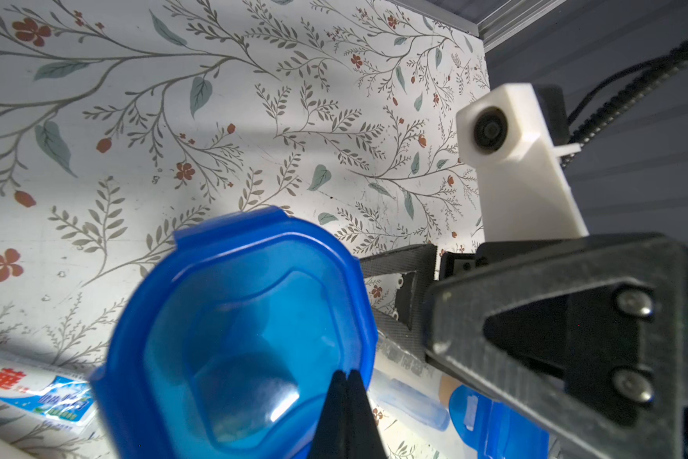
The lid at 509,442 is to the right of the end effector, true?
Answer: yes
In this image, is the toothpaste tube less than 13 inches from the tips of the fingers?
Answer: yes
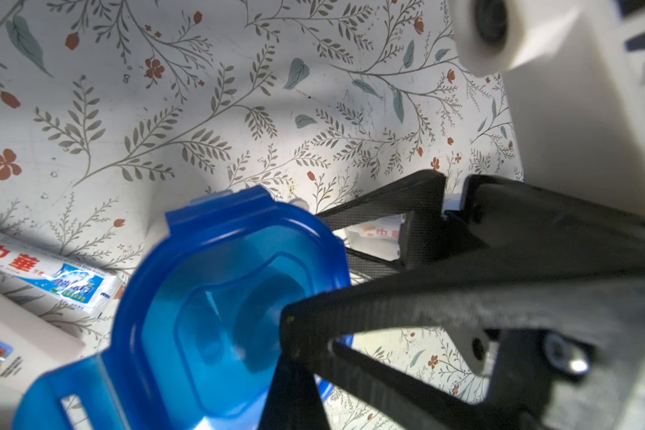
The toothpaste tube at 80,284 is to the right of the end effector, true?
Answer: no
